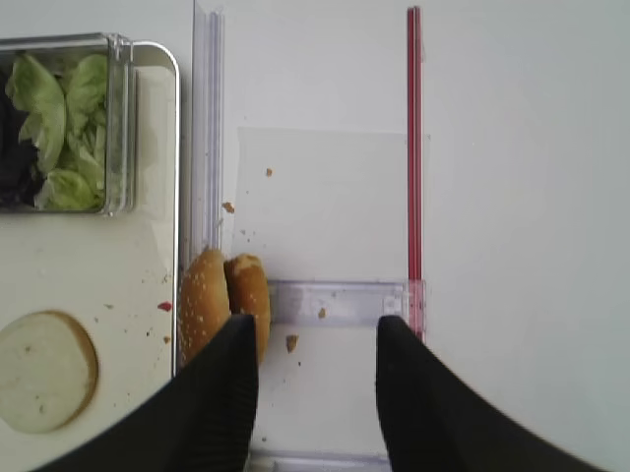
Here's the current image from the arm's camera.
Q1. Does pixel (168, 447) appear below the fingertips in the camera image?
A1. Yep.

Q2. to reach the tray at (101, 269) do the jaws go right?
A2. Nope.

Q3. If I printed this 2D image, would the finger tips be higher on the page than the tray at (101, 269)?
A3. Nope.

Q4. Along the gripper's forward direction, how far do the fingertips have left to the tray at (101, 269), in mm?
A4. 262 millimetres.

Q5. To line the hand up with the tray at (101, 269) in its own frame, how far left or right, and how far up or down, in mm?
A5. 178 millimetres left, 112 millimetres down.

